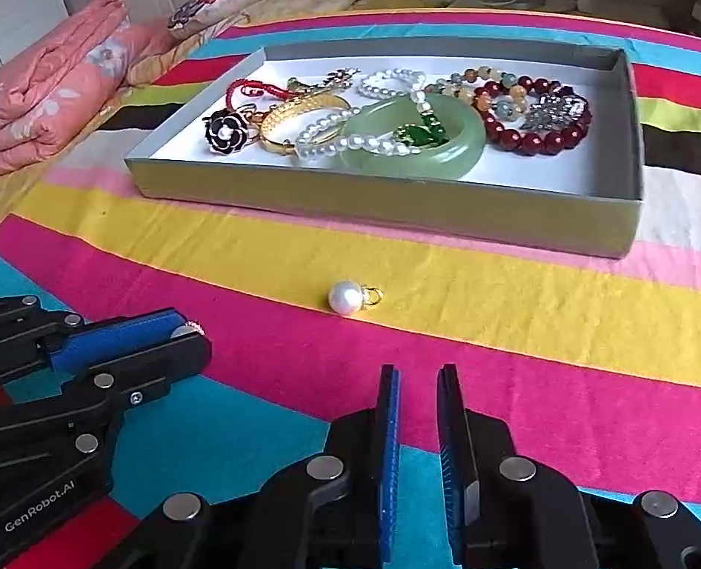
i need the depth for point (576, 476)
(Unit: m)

The range from the camera to point (576, 476) is 0.118 meters.

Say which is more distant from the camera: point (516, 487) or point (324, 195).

Ranking point (516, 487) and point (324, 195) by depth, the farther comes out as point (324, 195).

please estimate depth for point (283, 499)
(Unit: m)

In this image, the depth of point (283, 499) is roughly 0.070 meters.

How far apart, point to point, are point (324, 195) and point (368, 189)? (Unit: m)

The estimated distance from point (368, 189) to point (324, 195) is 0.025 meters.

